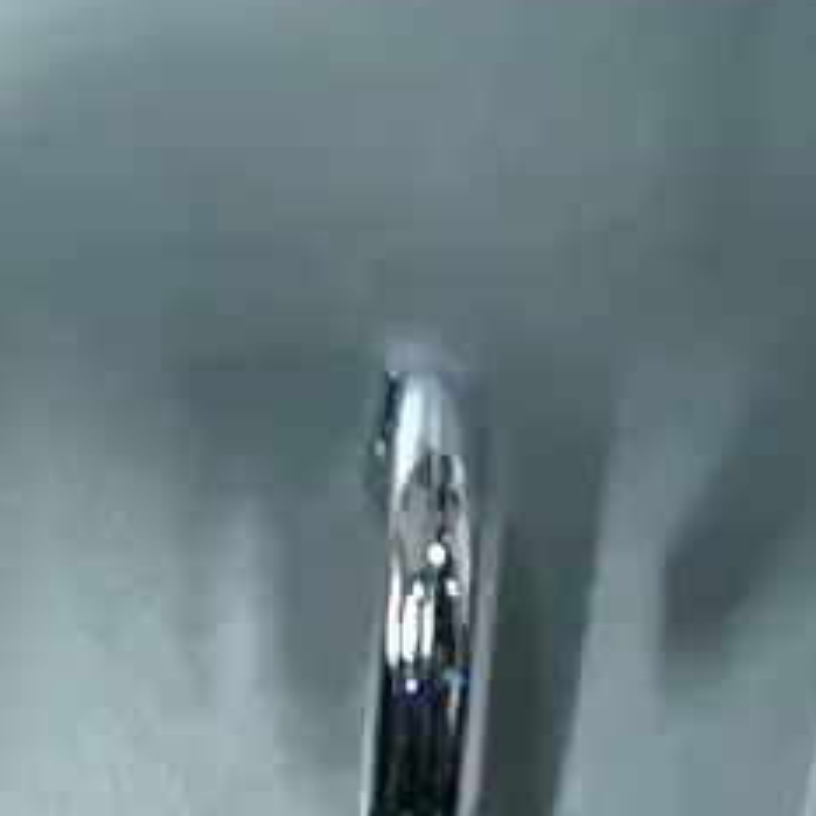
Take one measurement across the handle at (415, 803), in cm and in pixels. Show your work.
True size ≈ 1.2 cm
Opposite edges: (365, 799), (470, 808)
Size in the image = √((470 − 365)² + (808 − 799)²) = 105 px
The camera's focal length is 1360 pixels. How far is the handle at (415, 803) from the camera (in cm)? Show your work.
Distance = focal length × true size ÷ size in the image = 1360 × 1.2 ÷ 105 = 15.5 cm
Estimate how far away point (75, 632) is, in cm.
17.2
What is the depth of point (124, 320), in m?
0.163
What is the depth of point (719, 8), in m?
0.161
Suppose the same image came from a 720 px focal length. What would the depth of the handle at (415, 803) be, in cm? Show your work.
Distance = focal length × true size ÷ size in the image = 720 × 1.2 ÷ 105 = 8.2 cm
